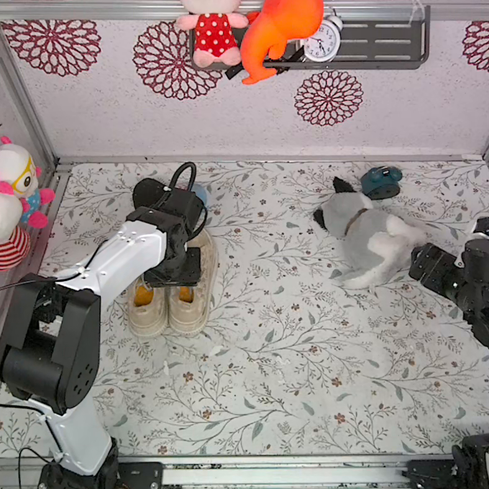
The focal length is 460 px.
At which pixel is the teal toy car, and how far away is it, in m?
(378, 182), 1.104 m
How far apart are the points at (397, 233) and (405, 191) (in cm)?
24.9
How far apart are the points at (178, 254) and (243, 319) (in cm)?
30.0
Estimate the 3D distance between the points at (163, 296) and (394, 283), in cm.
49.4
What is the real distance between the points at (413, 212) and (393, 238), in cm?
22.9
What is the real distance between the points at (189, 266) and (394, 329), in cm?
43.7
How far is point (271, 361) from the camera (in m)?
0.894
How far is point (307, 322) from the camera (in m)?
0.945
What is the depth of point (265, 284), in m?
1.003
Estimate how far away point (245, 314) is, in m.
0.959
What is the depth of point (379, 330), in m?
0.934
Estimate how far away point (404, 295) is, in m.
0.986
